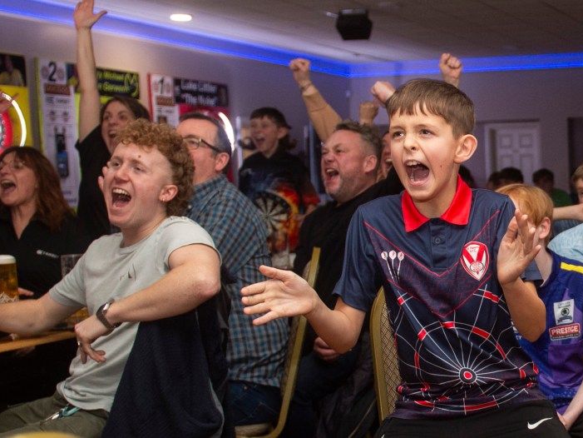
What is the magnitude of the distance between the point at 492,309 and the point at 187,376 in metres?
0.93

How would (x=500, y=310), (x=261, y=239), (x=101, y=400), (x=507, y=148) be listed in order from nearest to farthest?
(x=500, y=310)
(x=101, y=400)
(x=261, y=239)
(x=507, y=148)

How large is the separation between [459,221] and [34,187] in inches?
102

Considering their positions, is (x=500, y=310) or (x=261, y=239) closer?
(x=500, y=310)

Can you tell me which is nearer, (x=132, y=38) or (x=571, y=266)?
(x=571, y=266)

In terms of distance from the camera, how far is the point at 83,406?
8.92 ft

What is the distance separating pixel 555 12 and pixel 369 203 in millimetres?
6261

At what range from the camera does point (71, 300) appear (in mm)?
2954

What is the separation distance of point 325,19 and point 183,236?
581 centimetres

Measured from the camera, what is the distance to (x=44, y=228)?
4.16 meters

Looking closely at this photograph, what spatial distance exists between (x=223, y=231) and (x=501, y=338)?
129 centimetres

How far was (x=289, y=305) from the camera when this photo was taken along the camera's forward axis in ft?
6.41

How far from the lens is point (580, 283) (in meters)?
2.87

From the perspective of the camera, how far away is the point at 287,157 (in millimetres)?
7532

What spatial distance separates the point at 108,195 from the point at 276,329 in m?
0.91

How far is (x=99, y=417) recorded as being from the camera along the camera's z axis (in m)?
2.69

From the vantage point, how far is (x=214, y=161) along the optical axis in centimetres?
353

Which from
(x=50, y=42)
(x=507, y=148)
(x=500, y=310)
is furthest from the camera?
(x=507, y=148)

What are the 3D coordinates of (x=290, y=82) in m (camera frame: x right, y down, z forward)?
(-0.01, -1.67, 10.60)

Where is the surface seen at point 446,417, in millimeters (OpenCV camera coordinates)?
(394, 506, 2207)

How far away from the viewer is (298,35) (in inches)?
358

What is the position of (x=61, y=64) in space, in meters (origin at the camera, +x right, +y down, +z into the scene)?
(-1.89, -1.27, 7.09)

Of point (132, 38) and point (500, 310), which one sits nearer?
point (500, 310)
